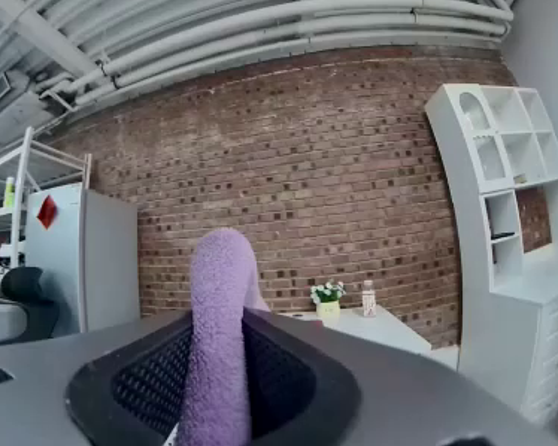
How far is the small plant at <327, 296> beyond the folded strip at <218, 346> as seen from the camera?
1.12 metres

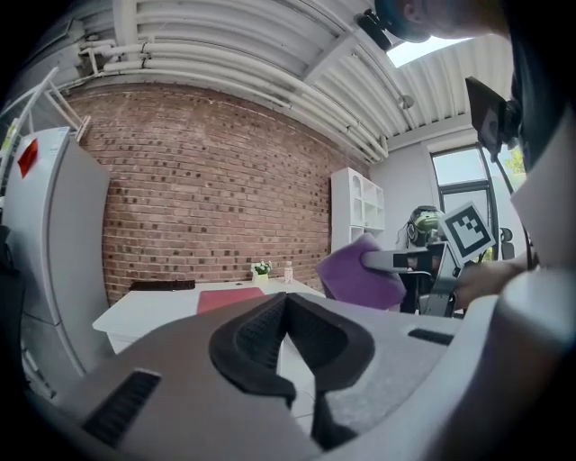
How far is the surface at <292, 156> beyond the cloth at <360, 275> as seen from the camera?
1.16 metres

